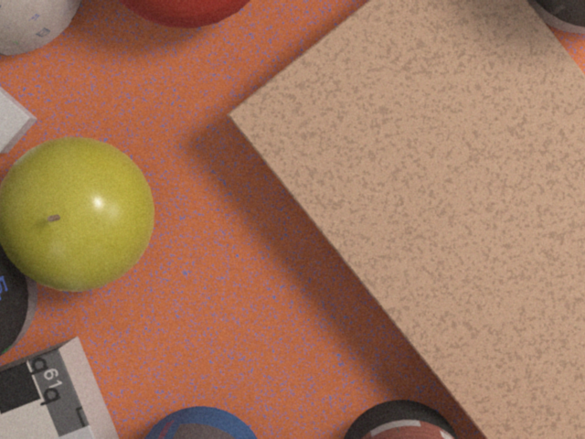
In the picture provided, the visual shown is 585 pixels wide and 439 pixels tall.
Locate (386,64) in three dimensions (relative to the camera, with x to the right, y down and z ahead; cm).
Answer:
(4.1, -6.8, 43.9)

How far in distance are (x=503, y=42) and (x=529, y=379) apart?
14.8 centimetres

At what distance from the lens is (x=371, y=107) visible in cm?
44.0

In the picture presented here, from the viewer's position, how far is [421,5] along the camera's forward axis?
437 mm

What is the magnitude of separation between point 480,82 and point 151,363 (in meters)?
0.205

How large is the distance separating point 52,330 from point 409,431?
0.594ft

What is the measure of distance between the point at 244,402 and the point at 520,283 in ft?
0.481

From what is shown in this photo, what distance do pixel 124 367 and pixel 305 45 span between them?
0.178 m

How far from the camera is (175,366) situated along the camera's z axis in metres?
0.492

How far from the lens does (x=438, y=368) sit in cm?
44.5

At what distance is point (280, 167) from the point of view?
0.443m

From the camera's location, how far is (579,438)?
44.5 cm

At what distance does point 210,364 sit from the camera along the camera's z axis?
0.491 m

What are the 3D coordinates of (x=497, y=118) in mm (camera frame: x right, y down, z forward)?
(90, -44, 439)

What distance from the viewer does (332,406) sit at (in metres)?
0.490

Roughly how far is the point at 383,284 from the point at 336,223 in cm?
3.4

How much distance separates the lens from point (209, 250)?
48.8 cm

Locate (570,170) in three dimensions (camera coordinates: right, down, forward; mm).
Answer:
(122, -21, 439)
